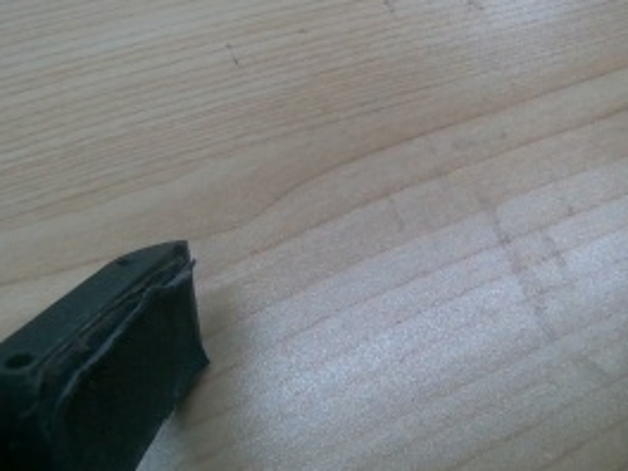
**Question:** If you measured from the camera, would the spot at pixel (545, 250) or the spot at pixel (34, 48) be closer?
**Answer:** the spot at pixel (545, 250)

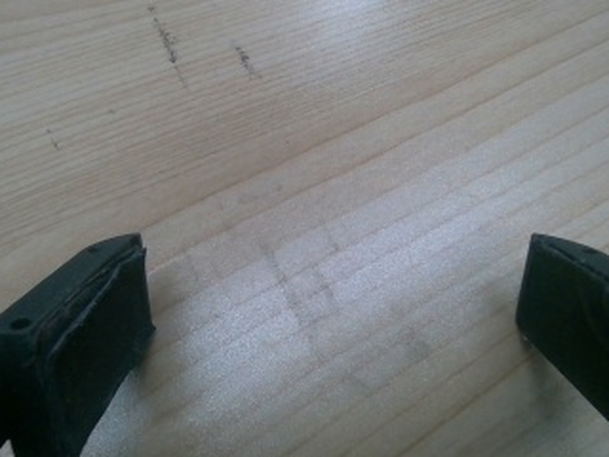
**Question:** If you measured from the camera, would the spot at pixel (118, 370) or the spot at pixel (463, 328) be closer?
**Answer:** the spot at pixel (118, 370)

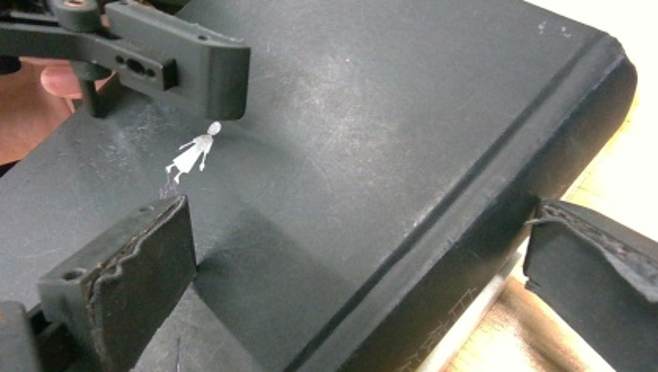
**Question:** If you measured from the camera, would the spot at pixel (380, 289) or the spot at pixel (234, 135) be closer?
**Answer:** the spot at pixel (380, 289)

